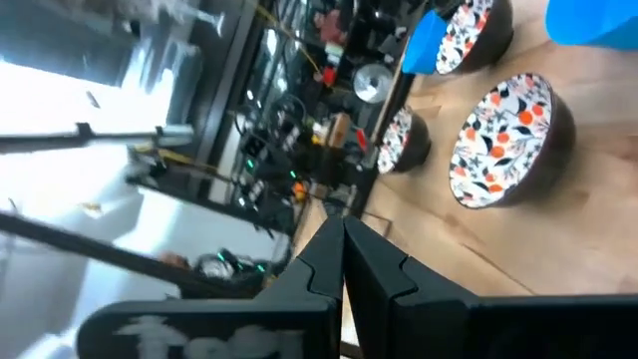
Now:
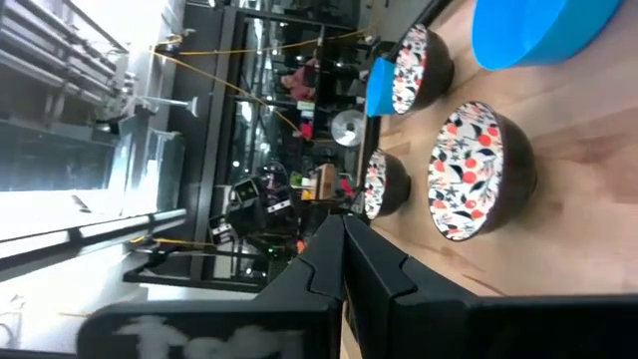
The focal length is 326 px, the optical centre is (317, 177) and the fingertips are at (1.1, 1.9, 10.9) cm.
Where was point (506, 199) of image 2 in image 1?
[533, 180]
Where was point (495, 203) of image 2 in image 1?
[520, 182]
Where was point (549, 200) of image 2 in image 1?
[576, 189]
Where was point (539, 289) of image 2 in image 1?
[538, 271]
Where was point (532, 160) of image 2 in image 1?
[572, 146]
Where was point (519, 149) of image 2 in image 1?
[563, 132]
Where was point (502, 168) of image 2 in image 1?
[538, 148]
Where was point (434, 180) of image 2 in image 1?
[461, 147]
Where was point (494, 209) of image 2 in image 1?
[516, 188]
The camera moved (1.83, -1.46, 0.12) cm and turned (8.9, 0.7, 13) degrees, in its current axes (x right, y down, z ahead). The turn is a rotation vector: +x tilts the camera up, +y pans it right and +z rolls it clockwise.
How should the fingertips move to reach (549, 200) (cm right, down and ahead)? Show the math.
Same point in image 1: (576, 189)
Lens distortion: small
Corrected for the turn = (576, 189) rotated by (-8.9, -0.7, -13) degrees = (572, 181)
Disparity in x = 572 - 549 = 23 px
Pixels from centre = 572 - 317 = 255 px
Depth = (focal length * move right - pixels from centre * move ahead) / disparity = (326 * 1.83 - 255 * 0.12) / 23 = (596.58 - 30.6) / 23 = 565.98 / 23 = 24.6 cm
Right of the camera ≈ 17.8 cm
Down from the camera ≈ 1.8 cm
From the fingertips = (right, down, depth) - fingertips = (17.8, 1.8, 24.6) - (1.1, 1.9, 10.9) = (16.7, -0.1, 13.7) cm
Would closing now pinch that exact spot? no
